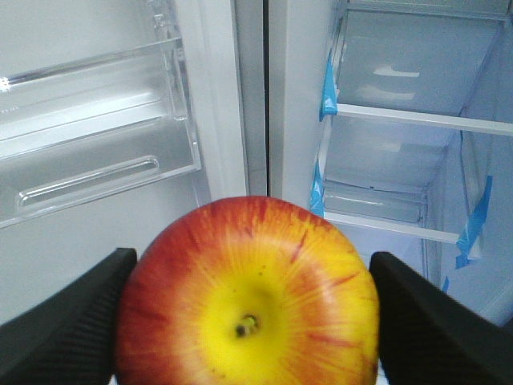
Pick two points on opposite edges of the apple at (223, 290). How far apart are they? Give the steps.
True span ≈ 6.3 cm
Edges: (123, 290), (375, 290)
Span in the image = 375 − 123 = 252 px
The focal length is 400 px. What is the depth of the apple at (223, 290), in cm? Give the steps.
Depth = focal length × true span / span in the image = 400 × 6.3 / 252 = 10.0 cm
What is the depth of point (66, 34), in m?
0.262
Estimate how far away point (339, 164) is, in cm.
116.1
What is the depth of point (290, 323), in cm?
9.2
